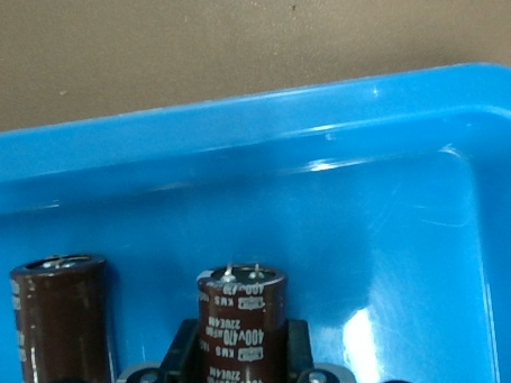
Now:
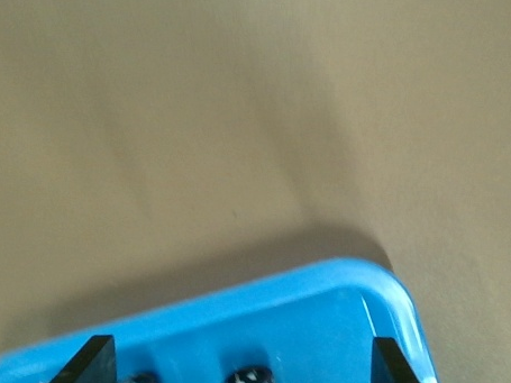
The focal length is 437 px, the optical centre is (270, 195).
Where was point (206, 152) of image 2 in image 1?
out of view
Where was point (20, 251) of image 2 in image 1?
out of view
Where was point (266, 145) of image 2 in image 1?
out of view
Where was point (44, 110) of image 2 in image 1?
out of view
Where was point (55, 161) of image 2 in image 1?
out of view
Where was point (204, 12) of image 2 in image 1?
out of view
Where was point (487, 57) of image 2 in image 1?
out of view
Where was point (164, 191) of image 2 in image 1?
out of view
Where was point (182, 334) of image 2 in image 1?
[168, 199]
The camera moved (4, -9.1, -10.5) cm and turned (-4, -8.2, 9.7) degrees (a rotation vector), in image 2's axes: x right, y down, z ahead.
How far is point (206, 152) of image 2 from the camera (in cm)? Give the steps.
Match in image 1: out of view, so can't triangulate
Estimated depth ≈ 25.2 cm
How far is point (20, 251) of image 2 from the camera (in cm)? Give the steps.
Match in image 1: out of view, so can't triangulate
Estimated depth ≈ 27.5 cm
